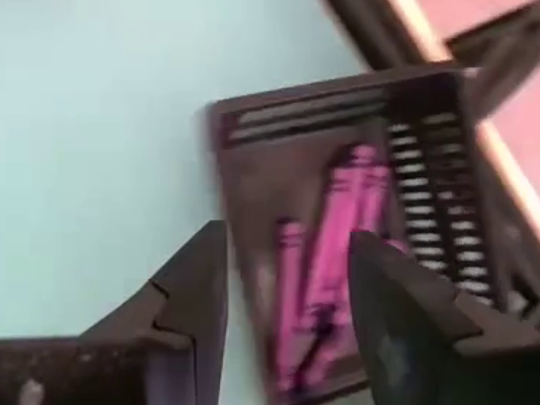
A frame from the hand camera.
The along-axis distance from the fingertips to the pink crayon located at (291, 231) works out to 0.11 m.
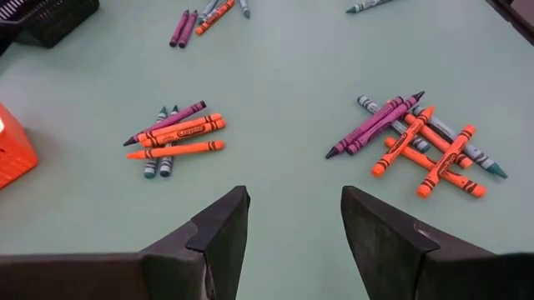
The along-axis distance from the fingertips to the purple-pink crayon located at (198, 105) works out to 0.20 m.
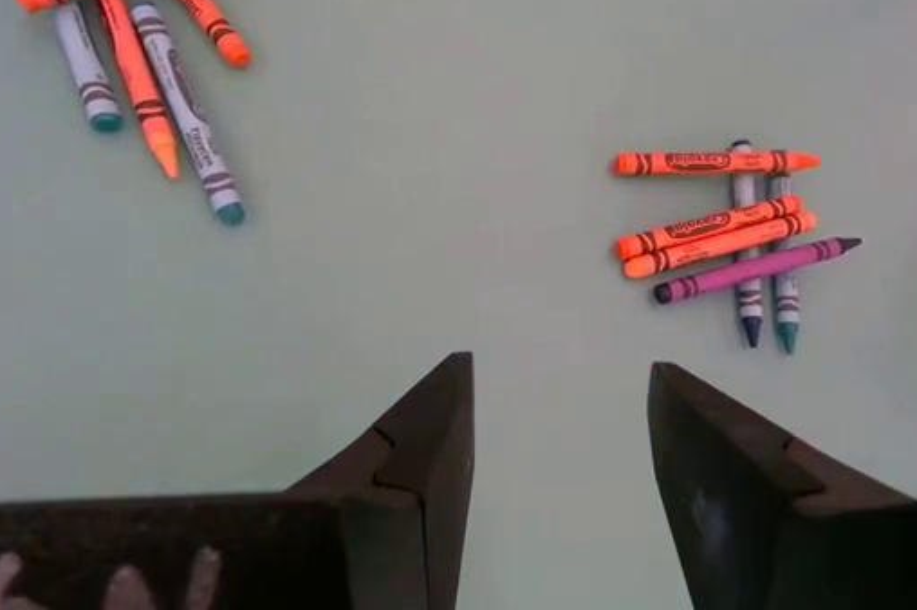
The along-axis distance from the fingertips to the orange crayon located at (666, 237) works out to 0.13 m.
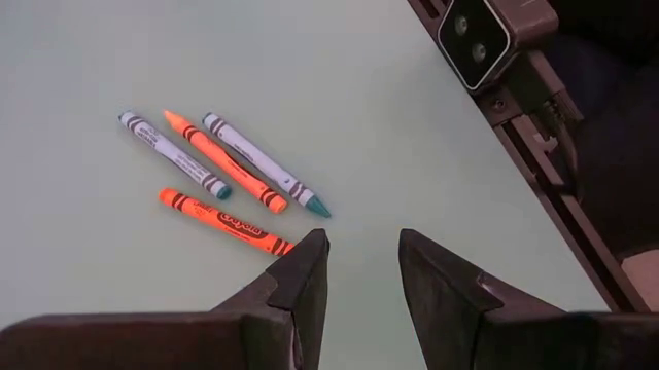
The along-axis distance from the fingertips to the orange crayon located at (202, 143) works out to 0.09 m.
